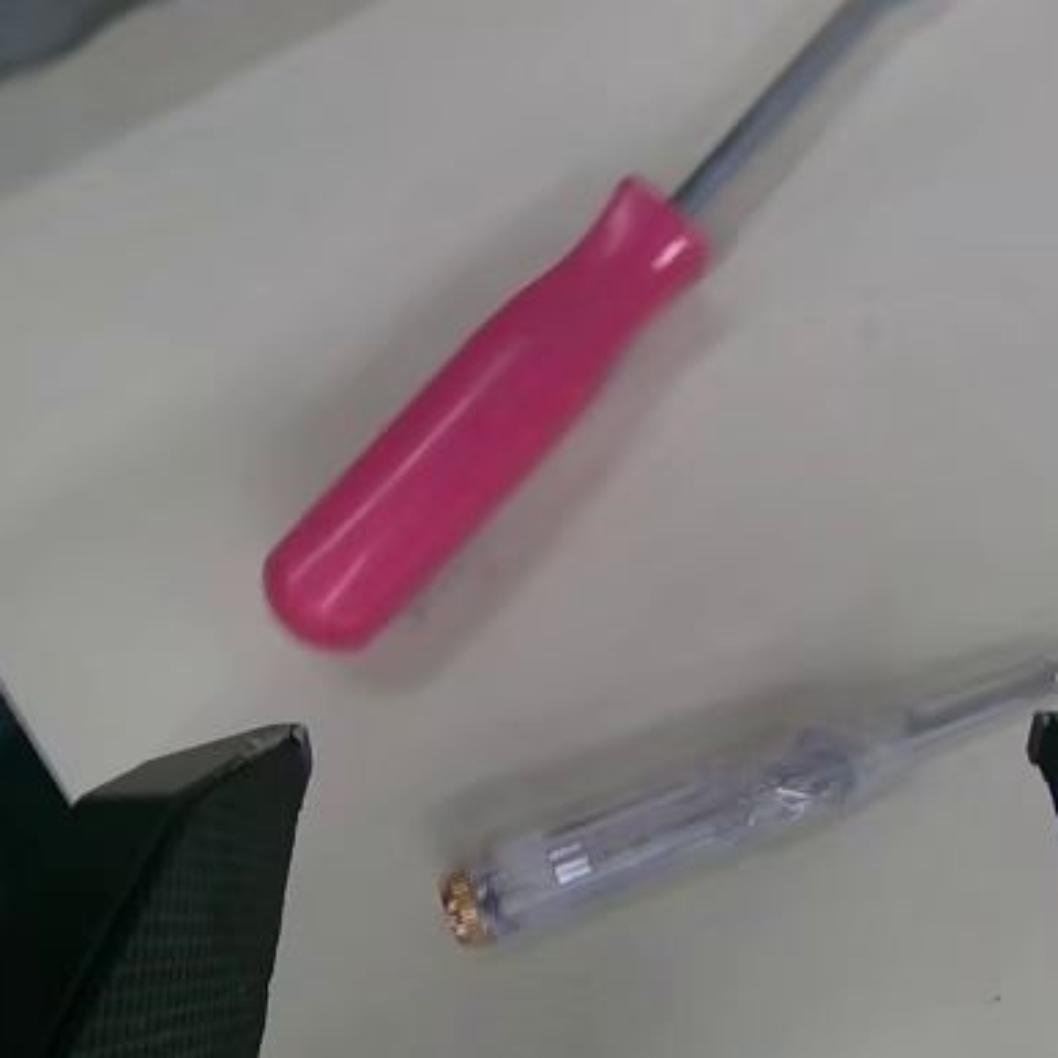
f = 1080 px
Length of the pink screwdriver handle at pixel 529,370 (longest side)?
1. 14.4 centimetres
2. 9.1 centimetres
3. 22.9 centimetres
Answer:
2. 9.1 centimetres
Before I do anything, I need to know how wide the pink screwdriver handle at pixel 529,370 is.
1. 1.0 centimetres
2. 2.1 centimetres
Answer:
2. 2.1 centimetres
